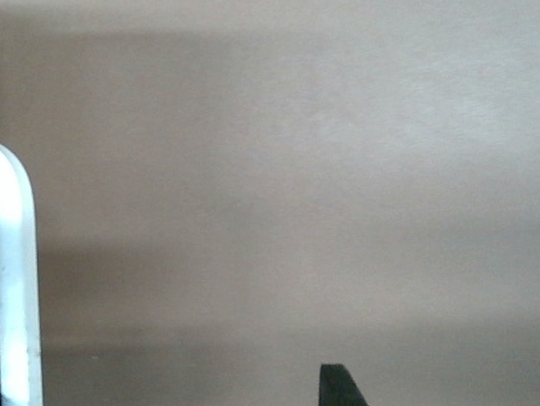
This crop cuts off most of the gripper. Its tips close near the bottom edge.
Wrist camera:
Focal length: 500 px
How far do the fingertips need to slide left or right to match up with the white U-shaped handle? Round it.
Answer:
Approximately 4 centimeters to the left.
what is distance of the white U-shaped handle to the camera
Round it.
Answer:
Approximately 12 centimeters.
